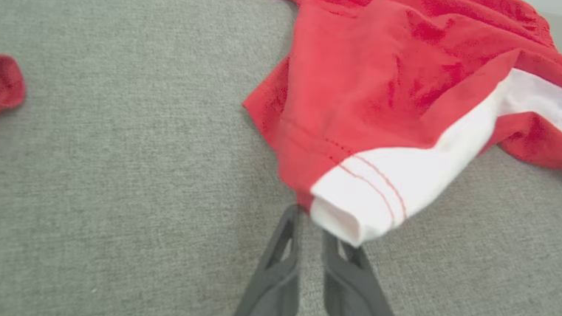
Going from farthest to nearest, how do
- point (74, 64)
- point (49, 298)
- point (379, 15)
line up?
point (379, 15) > point (74, 64) > point (49, 298)

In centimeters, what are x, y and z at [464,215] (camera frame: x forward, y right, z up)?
(17.1, 9.0, -2.8)

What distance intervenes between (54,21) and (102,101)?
0.064 metres

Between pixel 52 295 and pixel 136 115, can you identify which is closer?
pixel 52 295

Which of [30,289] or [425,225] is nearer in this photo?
[30,289]

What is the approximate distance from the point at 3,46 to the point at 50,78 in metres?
0.031

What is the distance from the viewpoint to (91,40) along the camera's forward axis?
7.36 inches

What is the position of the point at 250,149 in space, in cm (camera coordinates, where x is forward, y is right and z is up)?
(16.5, -1.4, 0.4)

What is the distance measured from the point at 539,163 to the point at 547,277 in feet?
0.237

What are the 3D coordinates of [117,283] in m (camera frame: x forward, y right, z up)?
(0.123, -0.055, -0.042)

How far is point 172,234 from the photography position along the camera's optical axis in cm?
13.5

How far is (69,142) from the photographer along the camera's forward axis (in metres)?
0.149

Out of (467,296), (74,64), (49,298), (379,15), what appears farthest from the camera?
(379,15)

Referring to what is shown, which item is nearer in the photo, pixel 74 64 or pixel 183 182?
pixel 183 182

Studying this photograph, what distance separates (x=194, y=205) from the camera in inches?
5.64

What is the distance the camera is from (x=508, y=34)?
0.214 m

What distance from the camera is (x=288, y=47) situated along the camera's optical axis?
21.8 cm

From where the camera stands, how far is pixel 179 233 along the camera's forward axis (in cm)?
13.6

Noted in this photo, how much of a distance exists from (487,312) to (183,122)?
157mm

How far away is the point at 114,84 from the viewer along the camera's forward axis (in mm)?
172

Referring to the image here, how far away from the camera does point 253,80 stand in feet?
0.633

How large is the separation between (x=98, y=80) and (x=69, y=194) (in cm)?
6.0

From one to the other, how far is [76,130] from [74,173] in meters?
0.021
